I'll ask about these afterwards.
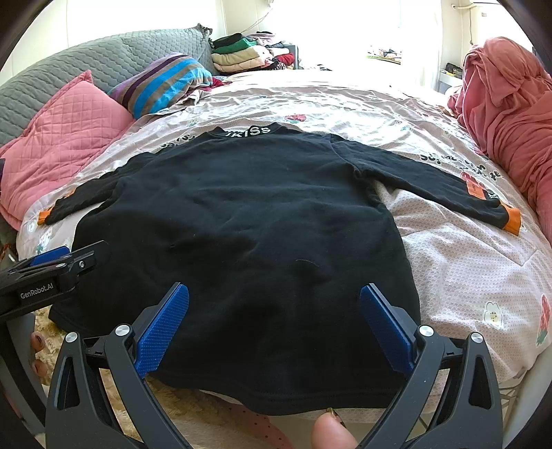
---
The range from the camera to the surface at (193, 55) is 117.4 centimeters.
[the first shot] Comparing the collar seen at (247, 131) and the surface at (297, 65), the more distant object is the surface at (297, 65).
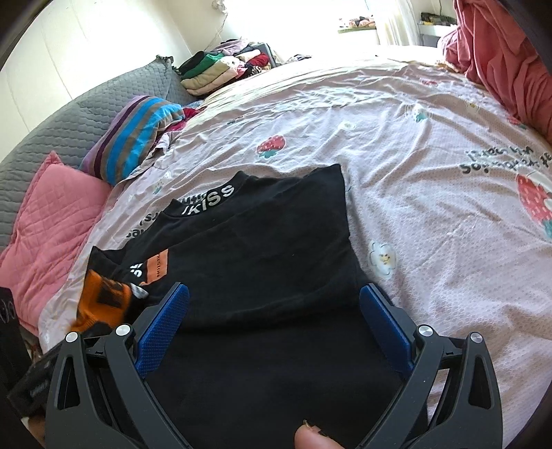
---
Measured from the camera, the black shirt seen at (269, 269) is 19.7 centimeters away.
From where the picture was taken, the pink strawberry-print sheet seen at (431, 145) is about 22.4 centimeters away.
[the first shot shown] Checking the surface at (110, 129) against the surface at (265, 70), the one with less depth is the surface at (110, 129).
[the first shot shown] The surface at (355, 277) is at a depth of 16.4 centimeters.
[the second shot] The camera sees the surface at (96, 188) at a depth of 60.6 centimeters.
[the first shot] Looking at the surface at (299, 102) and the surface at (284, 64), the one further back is the surface at (284, 64).
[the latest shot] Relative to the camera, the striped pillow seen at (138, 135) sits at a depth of 68.9 centimeters.
